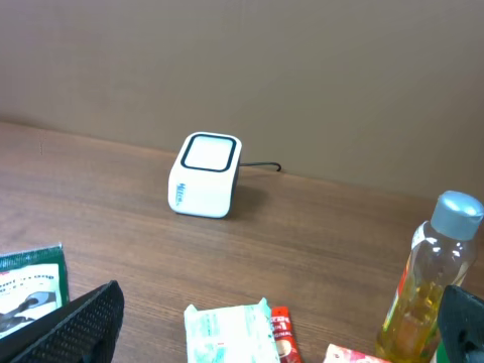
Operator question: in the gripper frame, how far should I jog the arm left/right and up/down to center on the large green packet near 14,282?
25.6 centimetres left, then 14.6 centimetres down

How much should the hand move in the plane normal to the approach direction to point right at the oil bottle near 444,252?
11.7 centimetres right, then 7.4 centimetres down

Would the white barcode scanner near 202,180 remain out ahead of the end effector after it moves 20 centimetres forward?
Yes

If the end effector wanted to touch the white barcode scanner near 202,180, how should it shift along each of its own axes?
11.2 centimetres left, then 11.8 centimetres down, then 34.0 centimetres forward

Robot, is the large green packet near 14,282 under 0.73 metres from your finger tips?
Yes

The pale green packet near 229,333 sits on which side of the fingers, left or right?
Left

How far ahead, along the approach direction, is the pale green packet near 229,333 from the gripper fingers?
11.6 centimetres

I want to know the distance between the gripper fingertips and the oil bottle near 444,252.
18.4 centimetres

